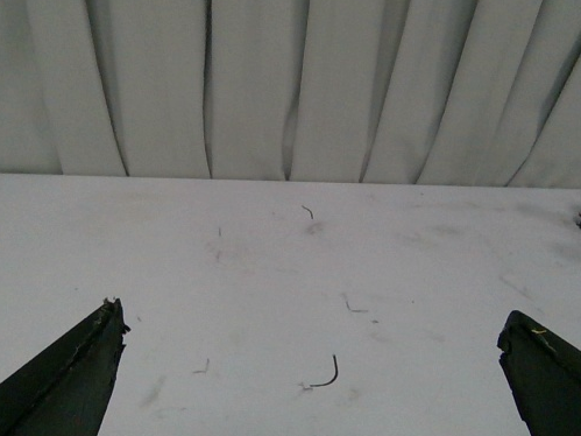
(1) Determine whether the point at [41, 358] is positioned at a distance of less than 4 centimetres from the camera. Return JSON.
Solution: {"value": false}
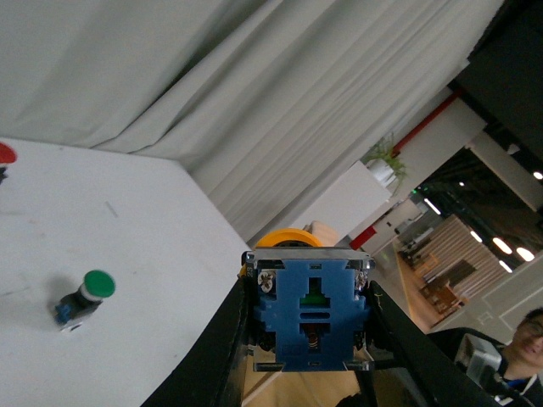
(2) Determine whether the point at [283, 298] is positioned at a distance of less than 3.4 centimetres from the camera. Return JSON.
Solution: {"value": false}
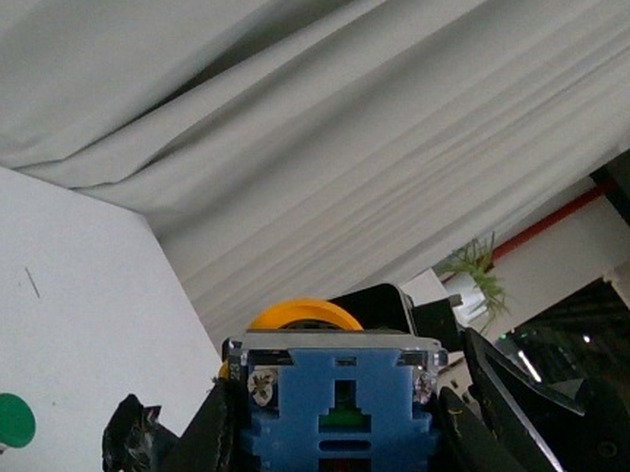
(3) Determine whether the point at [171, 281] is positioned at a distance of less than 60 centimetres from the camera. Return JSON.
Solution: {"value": false}
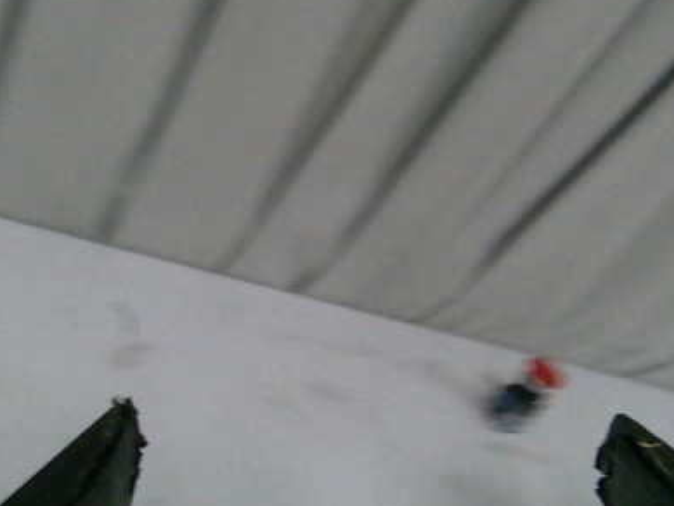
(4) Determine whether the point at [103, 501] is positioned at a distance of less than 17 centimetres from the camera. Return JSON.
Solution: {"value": true}
